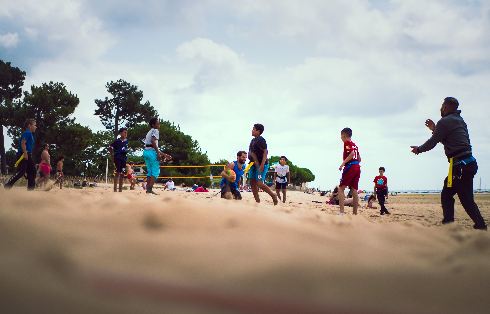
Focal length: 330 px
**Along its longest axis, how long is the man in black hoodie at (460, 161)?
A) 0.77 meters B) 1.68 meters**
B

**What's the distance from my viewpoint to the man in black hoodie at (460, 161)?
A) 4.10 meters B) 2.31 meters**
A

